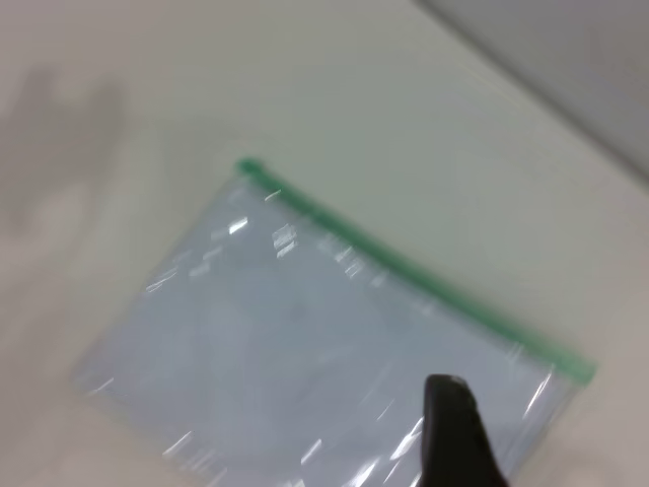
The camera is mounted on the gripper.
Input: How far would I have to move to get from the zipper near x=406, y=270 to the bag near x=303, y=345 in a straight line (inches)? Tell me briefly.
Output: approx 3.7in
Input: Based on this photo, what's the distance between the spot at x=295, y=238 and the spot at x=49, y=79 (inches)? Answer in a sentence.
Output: My estimate is 10.4in.
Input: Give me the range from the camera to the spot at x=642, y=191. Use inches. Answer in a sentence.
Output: I'd estimate 17.9in.
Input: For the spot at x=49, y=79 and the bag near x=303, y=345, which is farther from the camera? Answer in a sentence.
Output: The spot at x=49, y=79 is farther.
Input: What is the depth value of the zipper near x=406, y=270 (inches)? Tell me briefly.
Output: 17.9in from the camera.
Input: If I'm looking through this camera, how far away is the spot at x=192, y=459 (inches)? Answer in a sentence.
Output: I'd estimate 17.2in.
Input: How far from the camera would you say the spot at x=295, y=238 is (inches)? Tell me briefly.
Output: Estimated at 18.5in.
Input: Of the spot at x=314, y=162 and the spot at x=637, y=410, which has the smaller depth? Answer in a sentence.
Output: I'd say the spot at x=637, y=410.
